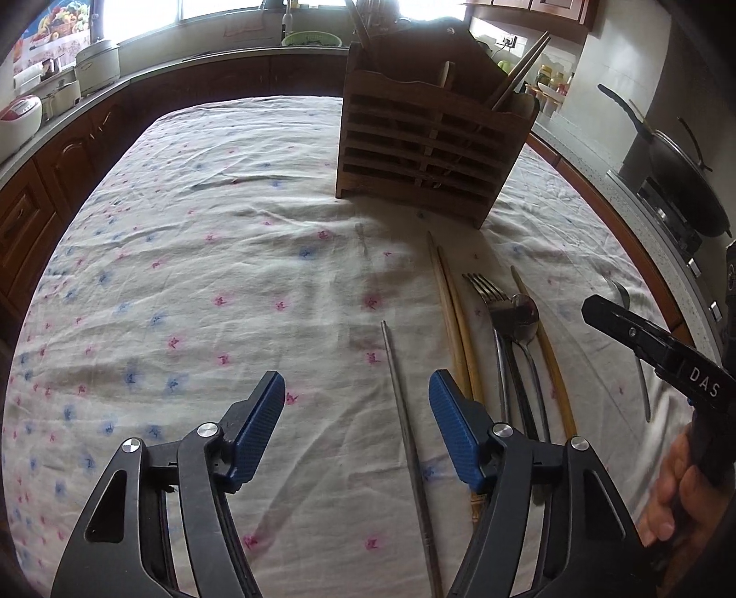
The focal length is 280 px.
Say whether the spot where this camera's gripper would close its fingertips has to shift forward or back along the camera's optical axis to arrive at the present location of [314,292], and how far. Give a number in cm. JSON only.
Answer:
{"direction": "forward", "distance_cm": 4.5}

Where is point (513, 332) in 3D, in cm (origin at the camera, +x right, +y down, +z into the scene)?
(10.9, 2.1, 17.2)

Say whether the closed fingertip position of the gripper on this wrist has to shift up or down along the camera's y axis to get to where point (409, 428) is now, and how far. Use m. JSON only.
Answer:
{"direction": "down", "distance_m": 0.031}

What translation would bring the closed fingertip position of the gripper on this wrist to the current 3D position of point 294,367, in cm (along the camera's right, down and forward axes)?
(-3.1, 0.0, 1.6)

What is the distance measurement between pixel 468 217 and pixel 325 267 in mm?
148

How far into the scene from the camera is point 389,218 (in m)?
0.23

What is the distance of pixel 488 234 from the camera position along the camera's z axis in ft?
0.79

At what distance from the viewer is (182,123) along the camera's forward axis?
0.34 metres

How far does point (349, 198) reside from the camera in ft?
0.78

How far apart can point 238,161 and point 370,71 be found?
0.575ft

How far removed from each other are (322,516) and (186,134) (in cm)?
46.0

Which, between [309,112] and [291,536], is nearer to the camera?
[291,536]

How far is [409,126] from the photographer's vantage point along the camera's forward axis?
181mm

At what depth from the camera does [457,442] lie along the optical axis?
0.08m

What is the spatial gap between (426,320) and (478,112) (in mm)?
158

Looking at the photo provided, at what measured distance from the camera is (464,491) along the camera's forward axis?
0.382ft

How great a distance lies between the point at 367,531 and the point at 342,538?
0.040 ft

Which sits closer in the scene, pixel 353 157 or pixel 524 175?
pixel 353 157

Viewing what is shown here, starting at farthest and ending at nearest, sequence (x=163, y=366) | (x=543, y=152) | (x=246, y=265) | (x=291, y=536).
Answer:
(x=543, y=152)
(x=246, y=265)
(x=163, y=366)
(x=291, y=536)

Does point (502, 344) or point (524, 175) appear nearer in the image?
point (502, 344)

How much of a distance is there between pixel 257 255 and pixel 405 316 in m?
0.11

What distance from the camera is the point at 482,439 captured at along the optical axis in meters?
0.07

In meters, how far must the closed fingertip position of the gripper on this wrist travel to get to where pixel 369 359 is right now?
0.03

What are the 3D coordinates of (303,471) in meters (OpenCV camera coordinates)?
(-0.024, 0.080, 0.116)

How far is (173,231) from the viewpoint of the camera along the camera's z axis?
7.55 inches

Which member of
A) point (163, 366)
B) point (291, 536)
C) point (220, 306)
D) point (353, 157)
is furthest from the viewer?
point (353, 157)

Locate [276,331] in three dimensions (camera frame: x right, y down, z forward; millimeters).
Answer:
(-44, 17, 157)
